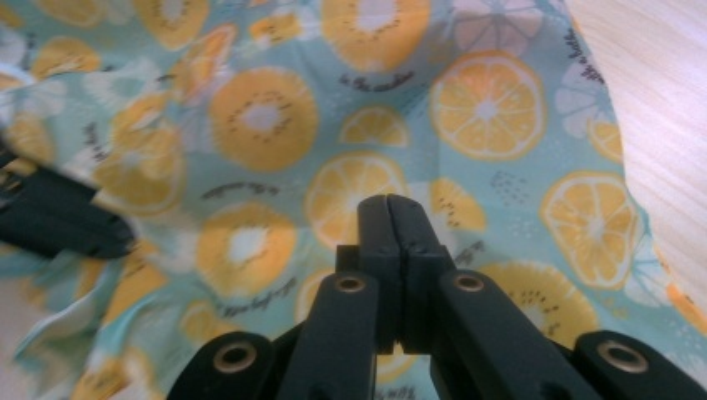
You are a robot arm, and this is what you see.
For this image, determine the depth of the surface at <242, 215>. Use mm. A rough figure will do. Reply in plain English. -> Relative to the camera, the surface at <242, 215> sits at a depth of 172 mm.
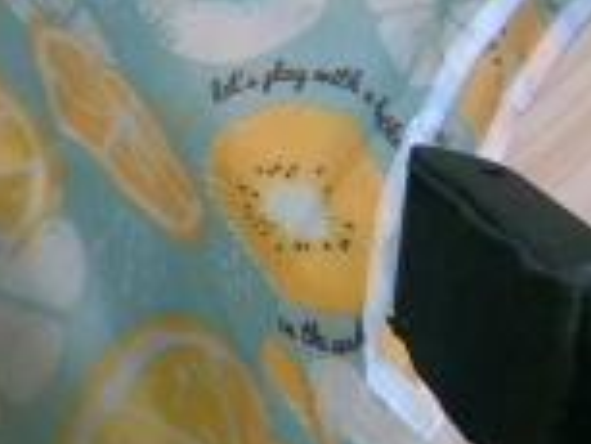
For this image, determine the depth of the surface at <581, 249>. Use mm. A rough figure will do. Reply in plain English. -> Relative to the camera, the surface at <581, 249> sits at a depth of 83 mm.
